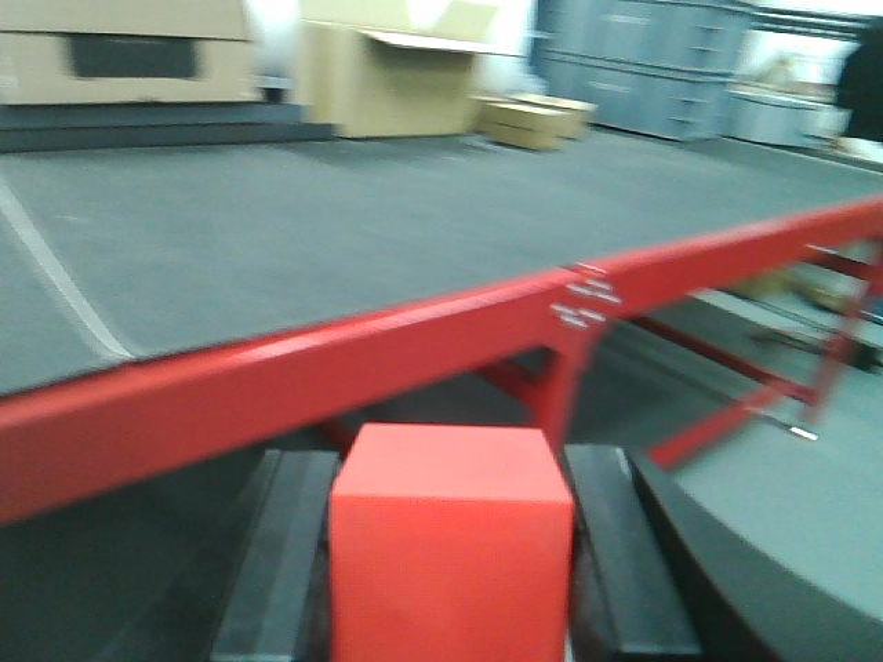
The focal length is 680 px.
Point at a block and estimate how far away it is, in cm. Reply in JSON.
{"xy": [453, 545], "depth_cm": 9.5}
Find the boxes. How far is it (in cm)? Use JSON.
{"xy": [399, 83], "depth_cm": 163.9}
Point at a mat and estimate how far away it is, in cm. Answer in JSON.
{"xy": [345, 219], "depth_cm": 107.4}
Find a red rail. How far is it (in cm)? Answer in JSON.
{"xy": [276, 379], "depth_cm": 68.9}
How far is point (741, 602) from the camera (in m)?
0.071
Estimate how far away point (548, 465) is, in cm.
10.6
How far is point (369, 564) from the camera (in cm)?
9.6
